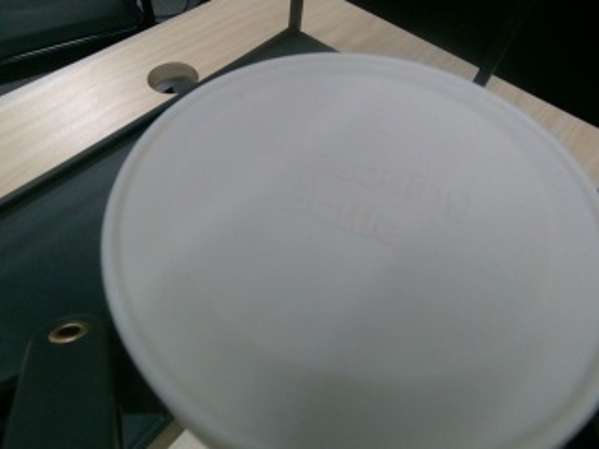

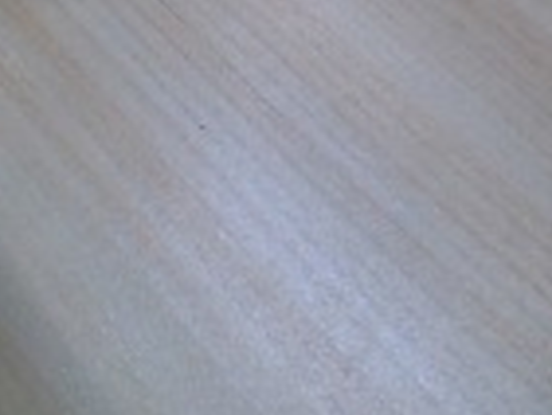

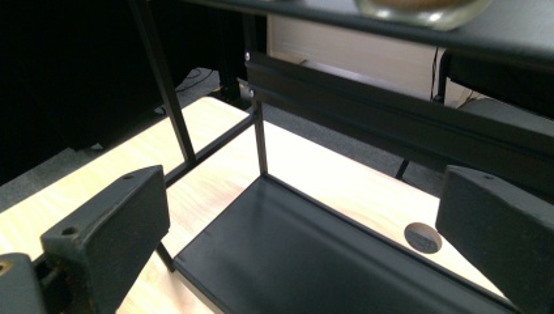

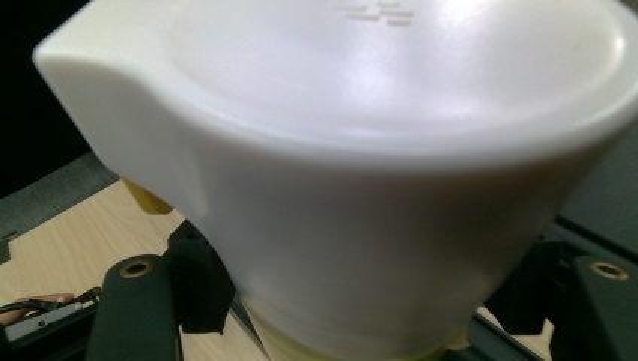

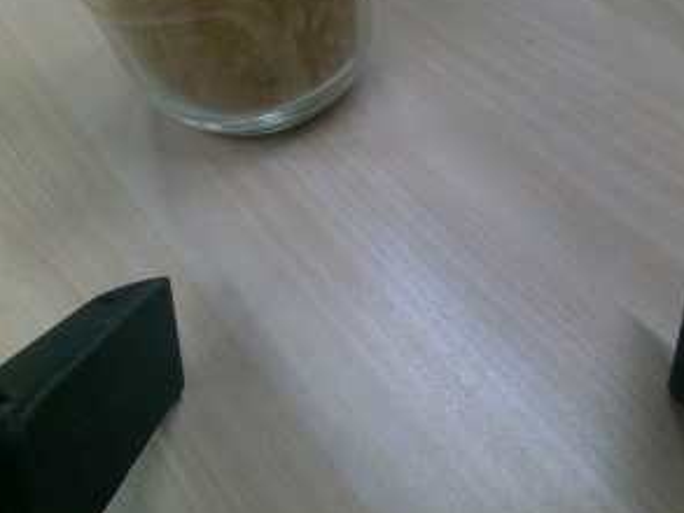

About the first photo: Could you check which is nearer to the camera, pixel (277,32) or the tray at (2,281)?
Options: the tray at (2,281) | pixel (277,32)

the tray at (2,281)

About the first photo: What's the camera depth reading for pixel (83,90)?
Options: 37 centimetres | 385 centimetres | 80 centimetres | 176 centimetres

37 centimetres

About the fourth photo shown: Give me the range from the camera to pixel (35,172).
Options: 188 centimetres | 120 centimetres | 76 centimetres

120 centimetres

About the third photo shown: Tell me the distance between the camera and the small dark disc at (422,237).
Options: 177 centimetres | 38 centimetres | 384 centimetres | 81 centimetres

38 centimetres

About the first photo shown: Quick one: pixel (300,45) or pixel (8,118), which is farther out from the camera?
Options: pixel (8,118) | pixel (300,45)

pixel (300,45)

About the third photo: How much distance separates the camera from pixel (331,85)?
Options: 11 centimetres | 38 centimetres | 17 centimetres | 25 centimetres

25 centimetres

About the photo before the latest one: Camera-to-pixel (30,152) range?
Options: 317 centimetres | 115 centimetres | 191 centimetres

115 centimetres

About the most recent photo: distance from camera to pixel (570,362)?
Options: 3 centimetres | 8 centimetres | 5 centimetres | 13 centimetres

13 centimetres

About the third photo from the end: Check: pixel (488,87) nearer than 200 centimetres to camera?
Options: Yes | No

Yes

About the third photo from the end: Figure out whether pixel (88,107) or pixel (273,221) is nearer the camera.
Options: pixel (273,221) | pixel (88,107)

pixel (273,221)

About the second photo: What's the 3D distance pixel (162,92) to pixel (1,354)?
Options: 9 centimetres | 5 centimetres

5 centimetres

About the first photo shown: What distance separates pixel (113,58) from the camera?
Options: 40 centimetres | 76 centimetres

40 centimetres

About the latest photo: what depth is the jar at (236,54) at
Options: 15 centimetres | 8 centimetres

15 centimetres

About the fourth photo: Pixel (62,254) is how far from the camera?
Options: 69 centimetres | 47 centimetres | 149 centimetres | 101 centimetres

47 centimetres

